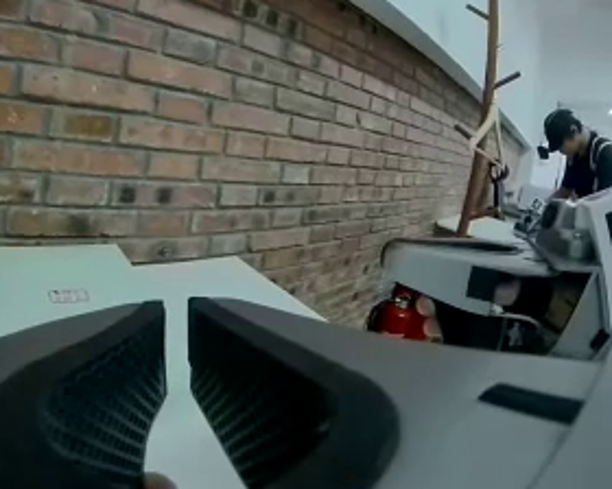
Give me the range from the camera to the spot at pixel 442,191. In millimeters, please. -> Approx. 1802mm.
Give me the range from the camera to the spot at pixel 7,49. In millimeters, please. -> Approx. 273mm.
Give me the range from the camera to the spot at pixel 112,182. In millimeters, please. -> Approx. 490mm.
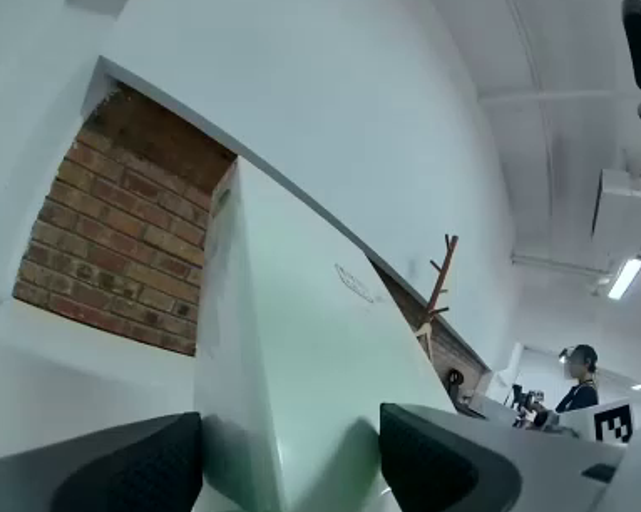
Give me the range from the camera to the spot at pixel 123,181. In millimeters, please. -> Approx. 579mm.
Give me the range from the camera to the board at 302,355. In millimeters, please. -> Approx. 91mm.
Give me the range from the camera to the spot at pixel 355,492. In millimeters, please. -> Approx. 63mm.
